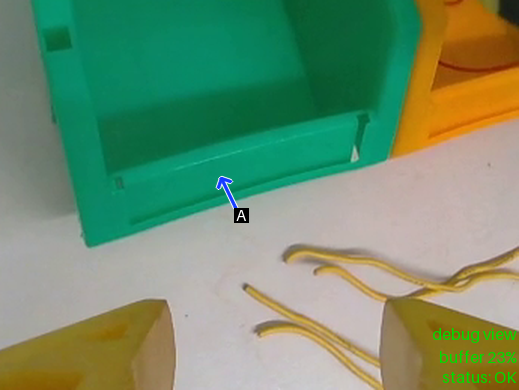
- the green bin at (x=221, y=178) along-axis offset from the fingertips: 104 mm
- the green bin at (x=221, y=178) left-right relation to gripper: left
